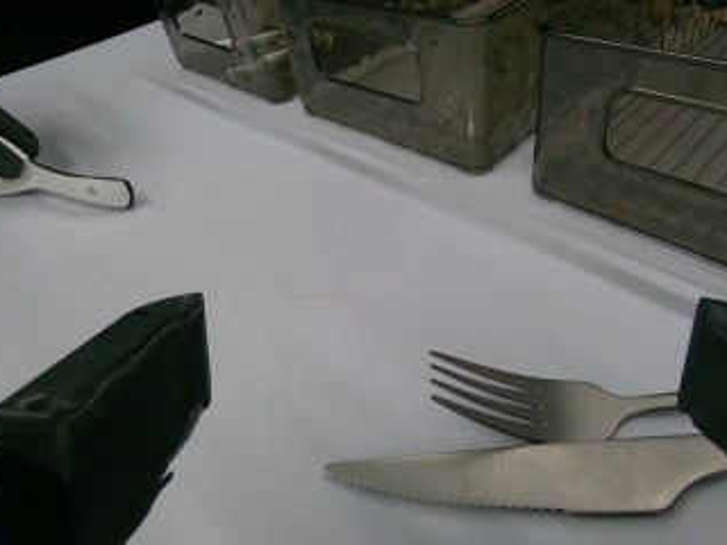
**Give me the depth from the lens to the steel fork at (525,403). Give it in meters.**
0.159 meters or so.

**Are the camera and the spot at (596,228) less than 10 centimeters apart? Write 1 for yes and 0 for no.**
0

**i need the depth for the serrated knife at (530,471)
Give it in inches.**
5.6 inches from the camera.

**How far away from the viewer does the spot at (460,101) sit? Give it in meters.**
0.232 meters.

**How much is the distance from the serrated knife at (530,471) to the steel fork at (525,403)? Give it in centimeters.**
I'd say 2.3 centimeters.

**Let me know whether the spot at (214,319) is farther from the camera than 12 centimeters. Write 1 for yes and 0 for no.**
1

